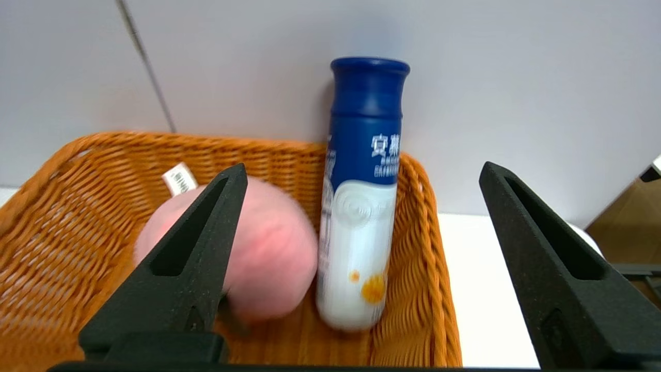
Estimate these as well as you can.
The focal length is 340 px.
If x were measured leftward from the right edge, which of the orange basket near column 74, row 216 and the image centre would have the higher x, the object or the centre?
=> The object
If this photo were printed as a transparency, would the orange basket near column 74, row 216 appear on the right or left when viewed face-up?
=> Left
